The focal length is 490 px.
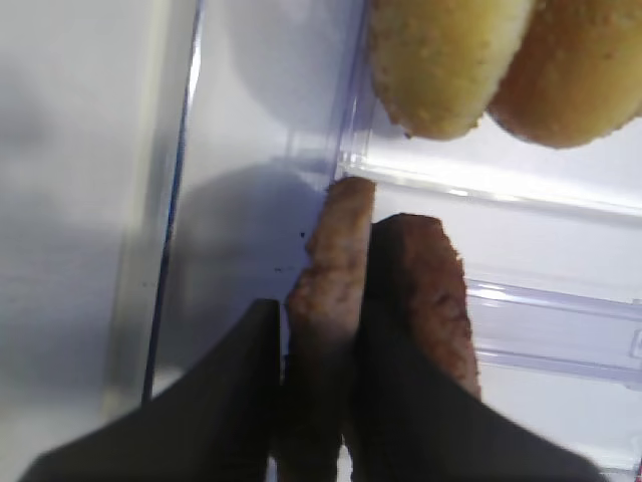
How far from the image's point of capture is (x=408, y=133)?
0.141 m

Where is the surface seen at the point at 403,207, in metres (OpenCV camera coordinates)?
(0.032, -0.007, 0.196)

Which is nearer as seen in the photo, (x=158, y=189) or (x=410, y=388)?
(x=410, y=388)

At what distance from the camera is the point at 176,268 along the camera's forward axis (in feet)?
0.629

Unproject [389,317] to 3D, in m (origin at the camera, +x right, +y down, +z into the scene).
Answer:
(0.015, 0.020, 0.108)

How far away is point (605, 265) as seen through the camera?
20.8 centimetres

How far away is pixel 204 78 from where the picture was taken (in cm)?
18.0

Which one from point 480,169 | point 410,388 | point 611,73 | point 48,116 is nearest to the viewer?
point 410,388

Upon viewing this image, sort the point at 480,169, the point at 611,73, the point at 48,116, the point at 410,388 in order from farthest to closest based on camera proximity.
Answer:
1. the point at 480,169
2. the point at 48,116
3. the point at 611,73
4. the point at 410,388

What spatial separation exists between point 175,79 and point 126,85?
0.017m

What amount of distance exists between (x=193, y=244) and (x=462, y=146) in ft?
0.370

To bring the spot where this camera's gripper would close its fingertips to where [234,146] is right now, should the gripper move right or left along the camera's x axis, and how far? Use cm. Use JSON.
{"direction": "left", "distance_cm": 3.3}

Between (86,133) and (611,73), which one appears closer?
(611,73)

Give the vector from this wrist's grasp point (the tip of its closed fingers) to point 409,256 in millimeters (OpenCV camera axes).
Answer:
(22, -17, 1)

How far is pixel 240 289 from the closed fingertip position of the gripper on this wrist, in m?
0.080

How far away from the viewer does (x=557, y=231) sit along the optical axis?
0.204 m

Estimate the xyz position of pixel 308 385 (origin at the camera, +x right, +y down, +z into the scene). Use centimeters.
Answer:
(-0.3, 3.3, 10.1)

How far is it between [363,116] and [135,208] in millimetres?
93

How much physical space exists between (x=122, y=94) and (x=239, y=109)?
0.135 ft

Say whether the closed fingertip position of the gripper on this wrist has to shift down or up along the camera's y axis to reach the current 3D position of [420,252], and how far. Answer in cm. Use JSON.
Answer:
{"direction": "up", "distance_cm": 1.8}

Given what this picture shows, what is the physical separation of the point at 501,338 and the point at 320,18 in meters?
0.149

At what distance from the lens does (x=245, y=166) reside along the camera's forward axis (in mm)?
187

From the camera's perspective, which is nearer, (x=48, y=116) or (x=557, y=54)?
(x=557, y=54)

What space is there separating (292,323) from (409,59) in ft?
0.207

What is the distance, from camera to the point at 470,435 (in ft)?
0.209

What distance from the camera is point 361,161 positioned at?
0.191 m

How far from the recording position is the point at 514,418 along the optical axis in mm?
217
